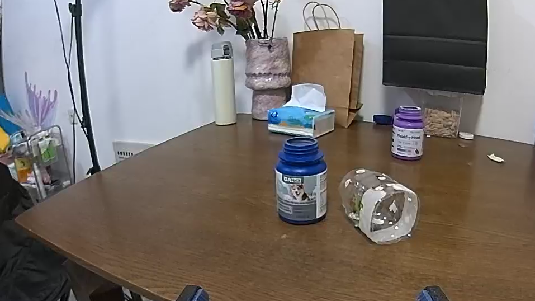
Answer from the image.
Please work out how wide the blue bottle is.
[a] 0.01 metres [b] 0.02 metres [c] 0.06 metres [d] 0.03 metres
[c]
What is the true length of the blue bottle, not its size in pixels?
[a] 0.07 metres [b] 0.05 metres [c] 0.11 metres [d] 0.16 metres
[c]
Which is nearest the camera out of the table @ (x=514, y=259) and the vase?
[a] the vase [b] the table
[b]
